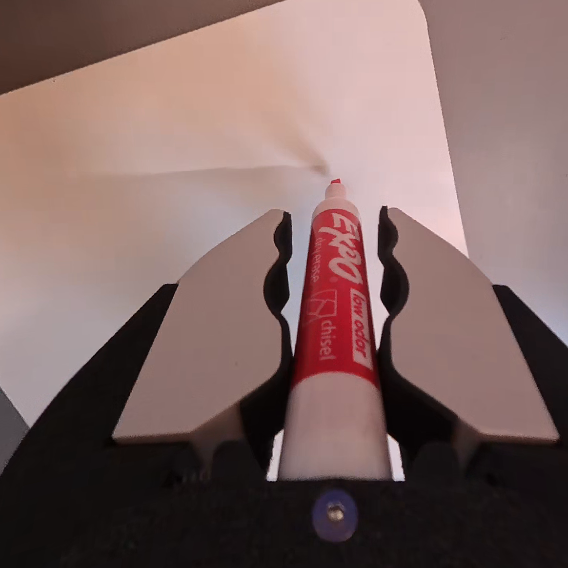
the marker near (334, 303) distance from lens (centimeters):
9
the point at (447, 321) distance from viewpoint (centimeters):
8
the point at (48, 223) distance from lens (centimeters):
18
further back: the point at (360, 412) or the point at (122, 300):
point at (122, 300)
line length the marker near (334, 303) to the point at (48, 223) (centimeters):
15
